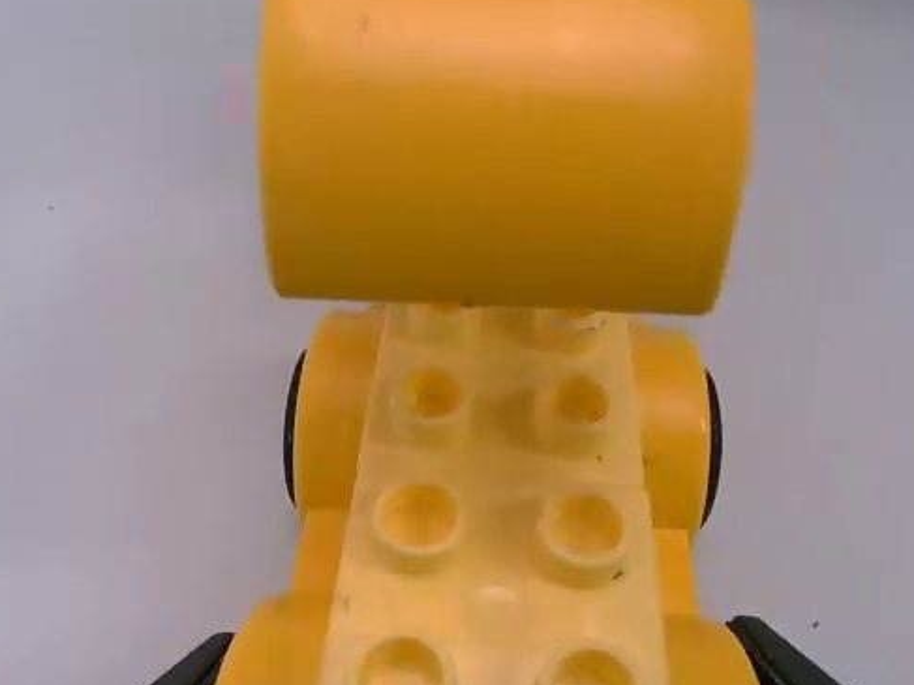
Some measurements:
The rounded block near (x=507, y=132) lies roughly 68 millimeters from the fingertips.
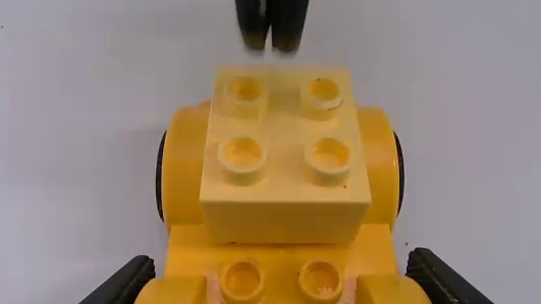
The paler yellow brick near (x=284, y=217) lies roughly 23 millimeters from the fingertips.
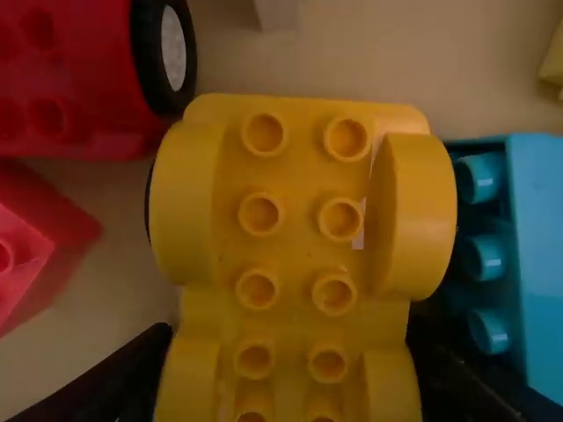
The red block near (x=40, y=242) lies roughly 67 millimeters from the fingertips.
